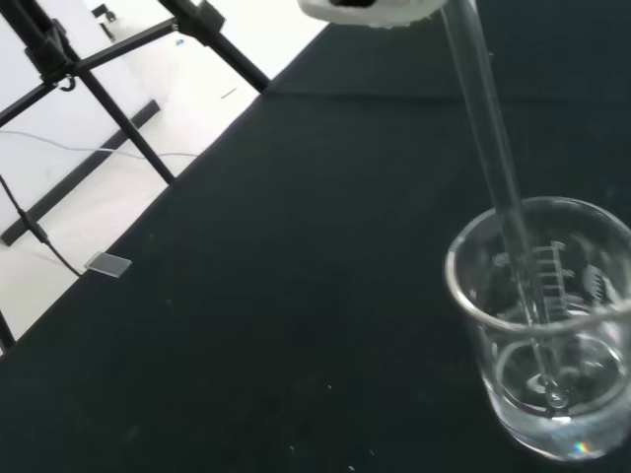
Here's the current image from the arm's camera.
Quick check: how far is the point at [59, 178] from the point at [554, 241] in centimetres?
220.5
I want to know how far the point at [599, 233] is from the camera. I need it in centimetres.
23.7
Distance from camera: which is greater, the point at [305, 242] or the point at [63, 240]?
point at [63, 240]
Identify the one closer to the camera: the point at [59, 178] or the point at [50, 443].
point at [50, 443]
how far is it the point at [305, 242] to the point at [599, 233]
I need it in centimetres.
23.1
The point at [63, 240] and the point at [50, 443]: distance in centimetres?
176.2
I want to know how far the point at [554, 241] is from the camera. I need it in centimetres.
25.8
